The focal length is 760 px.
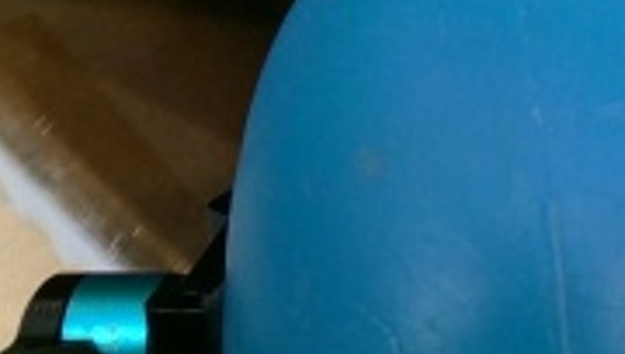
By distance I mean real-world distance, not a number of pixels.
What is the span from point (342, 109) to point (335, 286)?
0.02 metres

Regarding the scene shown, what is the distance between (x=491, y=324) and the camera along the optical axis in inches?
2.58

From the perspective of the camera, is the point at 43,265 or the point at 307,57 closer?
the point at 307,57

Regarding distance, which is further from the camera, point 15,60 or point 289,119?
point 15,60

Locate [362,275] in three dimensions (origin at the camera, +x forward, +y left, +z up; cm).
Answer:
(7.0, -0.5, -0.9)

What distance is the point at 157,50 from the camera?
0.17 m

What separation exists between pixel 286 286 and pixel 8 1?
0.265ft

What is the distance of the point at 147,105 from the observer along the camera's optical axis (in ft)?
0.49

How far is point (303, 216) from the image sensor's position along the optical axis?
0.246 feet

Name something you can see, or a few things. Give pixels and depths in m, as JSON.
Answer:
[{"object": "bottle", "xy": [529, 255], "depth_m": 0.066}]

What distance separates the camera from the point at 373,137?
7.4 centimetres

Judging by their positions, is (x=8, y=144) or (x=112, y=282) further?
(x=8, y=144)

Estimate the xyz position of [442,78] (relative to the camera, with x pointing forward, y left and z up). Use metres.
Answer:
(0.074, -0.013, 0.010)

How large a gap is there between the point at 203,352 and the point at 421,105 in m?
0.04

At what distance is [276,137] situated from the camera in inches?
3.16

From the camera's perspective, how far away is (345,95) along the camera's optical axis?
0.08 metres

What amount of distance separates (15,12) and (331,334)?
86 millimetres

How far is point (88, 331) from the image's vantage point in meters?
0.09
